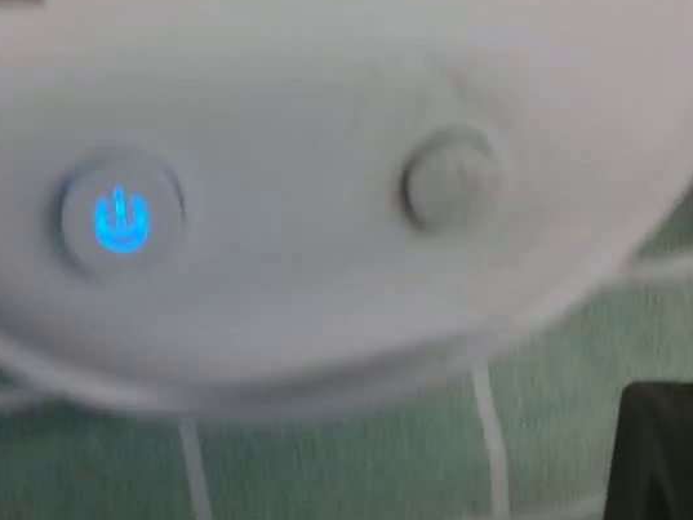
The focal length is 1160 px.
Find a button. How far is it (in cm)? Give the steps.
Position in the image: (120, 203)
Opposite edges: (61, 224), (182, 202)
Size in the image = sqrt((182 - 61)^2 + (224 - 202)^2) = 123 px
True size ≈ 1.5 cm
Distance from the camera = focal length * true size / size in the image = 1160 * 1.5 / 123 = 14.1 cm
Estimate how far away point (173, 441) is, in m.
0.188
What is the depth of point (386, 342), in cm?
15.7
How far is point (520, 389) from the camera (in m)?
0.192
